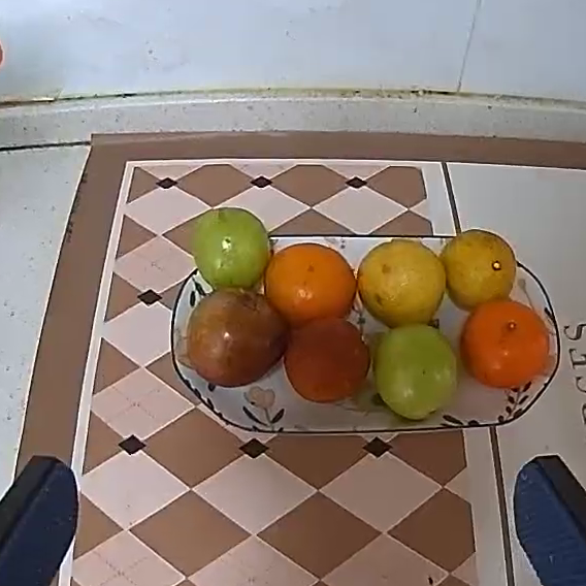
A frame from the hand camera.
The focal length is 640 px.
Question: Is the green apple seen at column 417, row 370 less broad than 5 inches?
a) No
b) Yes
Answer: b

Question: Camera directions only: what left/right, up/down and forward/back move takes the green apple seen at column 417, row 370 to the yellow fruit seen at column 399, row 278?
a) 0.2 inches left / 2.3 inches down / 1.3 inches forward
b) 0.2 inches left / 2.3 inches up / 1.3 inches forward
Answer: b

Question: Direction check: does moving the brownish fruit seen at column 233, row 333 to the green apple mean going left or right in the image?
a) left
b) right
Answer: b

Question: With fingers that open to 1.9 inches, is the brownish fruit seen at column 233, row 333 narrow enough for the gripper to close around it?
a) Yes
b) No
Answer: b

